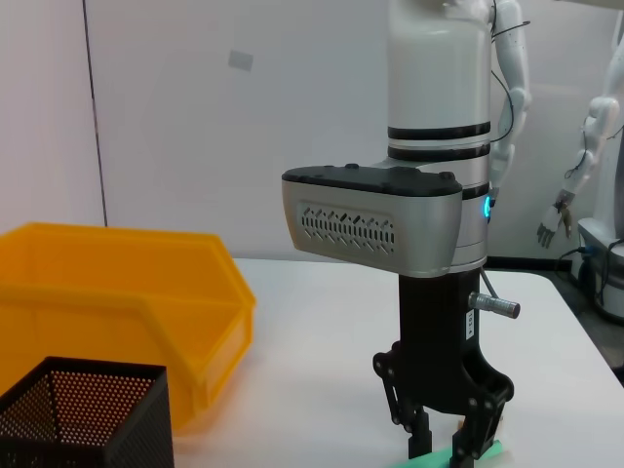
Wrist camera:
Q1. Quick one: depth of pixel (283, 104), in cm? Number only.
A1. 75.3

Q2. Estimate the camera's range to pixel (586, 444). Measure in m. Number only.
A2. 0.435

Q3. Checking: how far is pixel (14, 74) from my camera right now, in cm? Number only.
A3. 62.2

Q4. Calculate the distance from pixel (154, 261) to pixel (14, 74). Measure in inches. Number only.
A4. 10.7

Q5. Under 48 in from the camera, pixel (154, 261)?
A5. yes

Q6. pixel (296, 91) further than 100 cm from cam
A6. no

